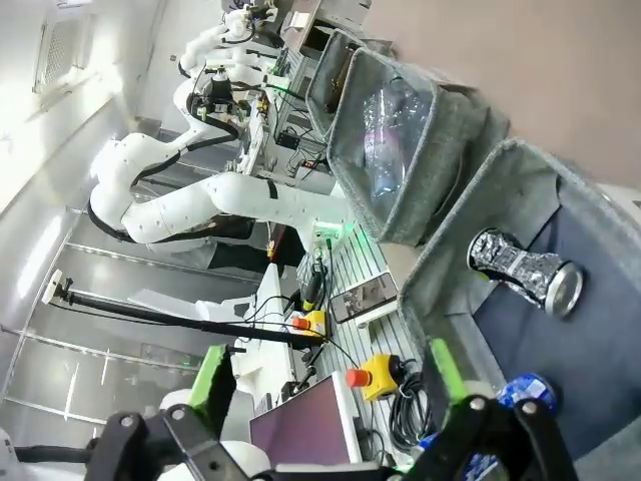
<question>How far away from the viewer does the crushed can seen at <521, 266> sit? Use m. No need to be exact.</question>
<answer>It's about 0.3 metres away.</answer>
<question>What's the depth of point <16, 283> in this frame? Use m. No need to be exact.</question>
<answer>Its depth is about 2.3 metres.</answer>
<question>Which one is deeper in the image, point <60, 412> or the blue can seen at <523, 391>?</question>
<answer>Looks like point <60, 412>.</answer>
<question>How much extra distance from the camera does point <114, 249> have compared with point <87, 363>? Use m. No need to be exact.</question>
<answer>That's about 0.9 metres.</answer>
